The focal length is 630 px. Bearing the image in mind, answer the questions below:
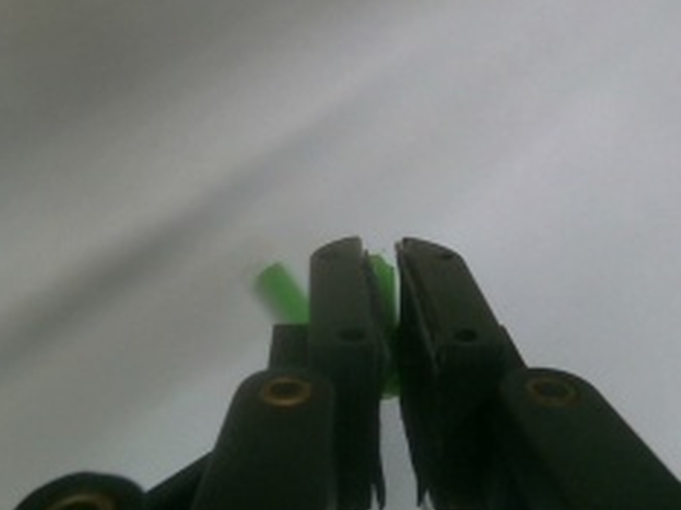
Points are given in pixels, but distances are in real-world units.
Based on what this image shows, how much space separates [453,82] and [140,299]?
0.102m

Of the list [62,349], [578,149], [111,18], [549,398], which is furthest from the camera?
[578,149]

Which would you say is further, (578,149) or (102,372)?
(578,149)

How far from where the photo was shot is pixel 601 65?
0.192 metres

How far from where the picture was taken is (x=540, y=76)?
18.4 centimetres

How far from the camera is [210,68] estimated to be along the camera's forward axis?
0.156 metres

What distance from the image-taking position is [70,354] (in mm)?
129

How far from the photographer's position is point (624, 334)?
0.545 feet

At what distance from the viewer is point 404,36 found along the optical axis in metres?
0.175

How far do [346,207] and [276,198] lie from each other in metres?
0.017

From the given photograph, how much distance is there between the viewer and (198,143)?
15.0 cm

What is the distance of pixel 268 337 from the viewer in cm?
14.1

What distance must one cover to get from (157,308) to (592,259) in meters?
0.113

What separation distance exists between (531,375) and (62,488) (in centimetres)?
5.3

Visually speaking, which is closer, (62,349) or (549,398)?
(549,398)

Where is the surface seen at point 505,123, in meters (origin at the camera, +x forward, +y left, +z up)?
(0.176, -0.046, 0.037)

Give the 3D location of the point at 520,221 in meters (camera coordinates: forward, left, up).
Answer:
(0.168, -0.047, 0.009)

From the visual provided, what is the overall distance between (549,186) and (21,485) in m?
0.145

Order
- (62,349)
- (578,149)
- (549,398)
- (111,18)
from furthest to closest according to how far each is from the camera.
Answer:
1. (578,149)
2. (111,18)
3. (62,349)
4. (549,398)

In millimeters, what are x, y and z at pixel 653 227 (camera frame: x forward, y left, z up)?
(179, -88, 8)

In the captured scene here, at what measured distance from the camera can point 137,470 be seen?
12.6cm

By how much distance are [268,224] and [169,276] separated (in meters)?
0.026

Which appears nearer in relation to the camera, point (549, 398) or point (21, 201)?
point (549, 398)
